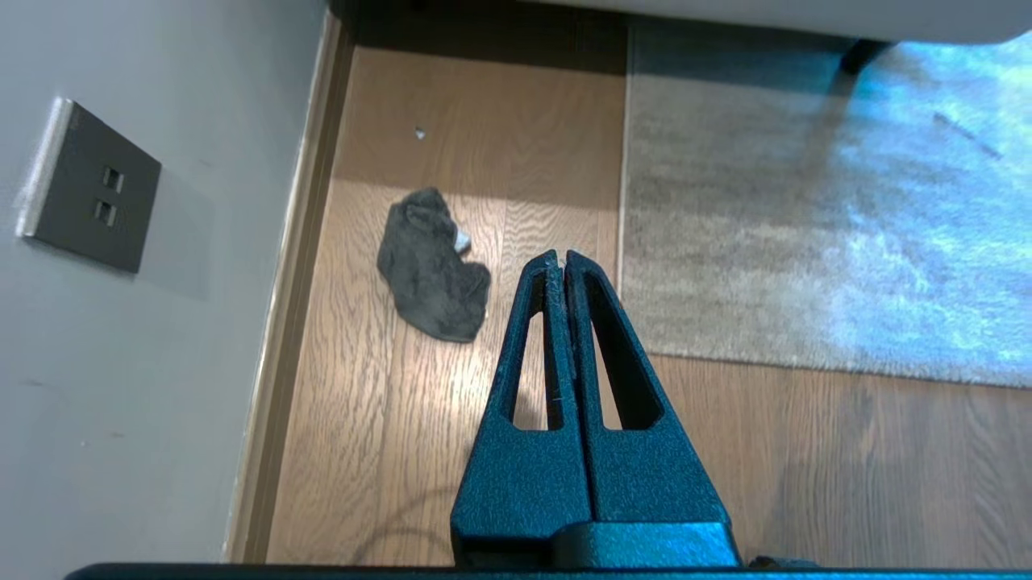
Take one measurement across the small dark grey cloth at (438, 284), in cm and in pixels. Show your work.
Actual size ≈ 19.1 cm
Edge pixels: (390, 207), (473, 339)
Size in the image = √((473 − 390)² + (339 − 207)²) = 156 px
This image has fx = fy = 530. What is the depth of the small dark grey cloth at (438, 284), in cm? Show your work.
Depth = focal length × actual size / size in the image = 530 × 19.1 / 156 = 64.9 cm
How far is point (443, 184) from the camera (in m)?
0.716
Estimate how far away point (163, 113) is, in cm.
38.0
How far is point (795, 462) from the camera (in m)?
0.673
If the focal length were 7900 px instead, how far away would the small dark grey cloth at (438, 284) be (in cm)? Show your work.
Depth = focal length × actual size / size in the image = 7900 × 19.1 / 156 = 967.2 cm
